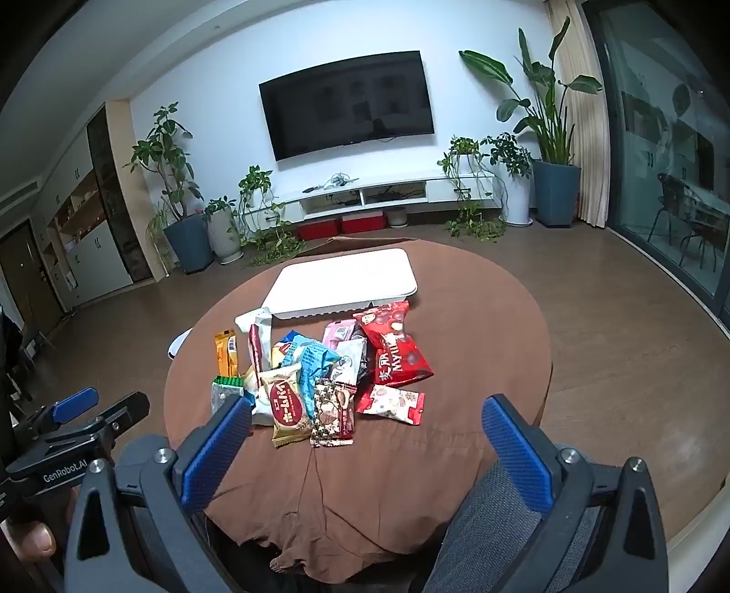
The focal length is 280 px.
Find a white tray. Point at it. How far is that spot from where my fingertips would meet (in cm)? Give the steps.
Where the fingertips would meet: at (369, 394), depth ≈ 12.9 cm
White tray: at (358, 281), depth ≈ 49.9 cm
Ahead = object depth - fingertip depth = 49.9 - 12.9 = 37.0 cm
Right of the fingertips ≈ -1.7 cm
Down from the fingertips ≈ -10.1 cm
Straight-line distance = sqrt(ahead^2 + right^2 + down^2) = sqrt(37.0^2 + (-1.7)^2 + (-10.1)^2) = 38.4 cm
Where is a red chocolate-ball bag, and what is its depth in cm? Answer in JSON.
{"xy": [401, 363], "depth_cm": 30.9}
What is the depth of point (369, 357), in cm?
31.9
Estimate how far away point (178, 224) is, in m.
1.844
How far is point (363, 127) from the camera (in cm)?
174.0
